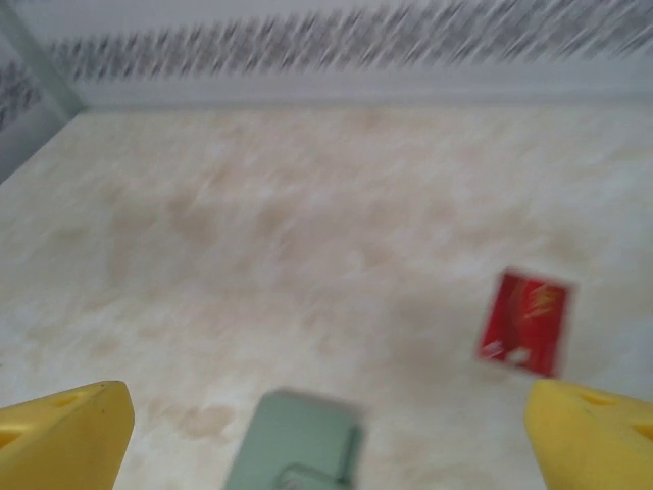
Input: I'd like the distance from the camera to the spot at (x=79, y=401). Reply in plain English.
Output: It's roughly 8cm from the lens.
Input: Please determine how far apart the red plastic credit card near (x=525, y=325) and the spot at (x=620, y=436) are. Reply in plain English.
Output: It's about 26cm.
Input: what is distance of the red plastic credit card near (x=525, y=325) to the camera
Reply in plain English.
Output: About 31cm from the camera.
Input: Find the distance between the spot at (x=219, y=239) and the camera. Reply in plain English.
Output: 44cm.
Input: The spot at (x=565, y=326) — depth? Reply in plain English.
Output: About 30cm.
Input: Order the spot at (x=235, y=392) and the spot at (x=81, y=169) by distance to the camera: which is closest? Reply in plain English.
Output: The spot at (x=235, y=392) sits closer.
